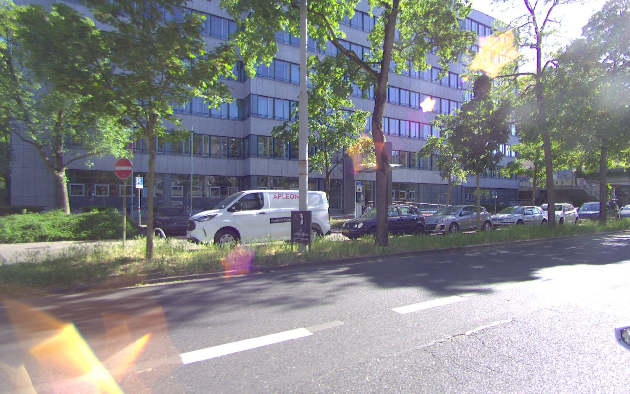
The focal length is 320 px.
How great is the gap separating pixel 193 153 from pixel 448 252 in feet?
85.8

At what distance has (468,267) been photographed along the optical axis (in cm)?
774

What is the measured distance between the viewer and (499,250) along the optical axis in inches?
424

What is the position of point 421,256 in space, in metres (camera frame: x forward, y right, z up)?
(9.79, 3.14, -1.65)

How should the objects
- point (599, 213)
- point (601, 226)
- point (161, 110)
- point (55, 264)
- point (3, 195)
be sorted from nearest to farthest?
point (55, 264) → point (161, 110) → point (601, 226) → point (599, 213) → point (3, 195)

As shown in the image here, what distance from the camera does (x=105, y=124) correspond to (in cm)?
1732

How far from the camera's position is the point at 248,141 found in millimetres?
31125

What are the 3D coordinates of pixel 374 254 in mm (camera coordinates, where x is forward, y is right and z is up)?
(9640, 1715, -1586)

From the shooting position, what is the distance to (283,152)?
32822mm

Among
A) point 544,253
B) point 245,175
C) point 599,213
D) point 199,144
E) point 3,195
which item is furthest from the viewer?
point 199,144

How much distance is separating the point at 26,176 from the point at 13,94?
13767mm

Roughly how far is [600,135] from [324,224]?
57.7ft

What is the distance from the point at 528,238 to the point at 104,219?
1975cm

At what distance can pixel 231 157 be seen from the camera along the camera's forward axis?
106 ft

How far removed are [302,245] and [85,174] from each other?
26786 mm

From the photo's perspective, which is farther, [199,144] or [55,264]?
[199,144]

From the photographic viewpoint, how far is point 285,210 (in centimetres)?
1113

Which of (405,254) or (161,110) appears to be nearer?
(161,110)

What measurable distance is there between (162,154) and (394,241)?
24.9m

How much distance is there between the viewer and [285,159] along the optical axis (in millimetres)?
32685

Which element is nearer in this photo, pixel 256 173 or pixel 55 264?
pixel 55 264

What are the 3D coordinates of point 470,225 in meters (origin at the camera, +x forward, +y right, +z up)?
(16.02, 7.59, -1.22)

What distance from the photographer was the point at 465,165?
47.1ft
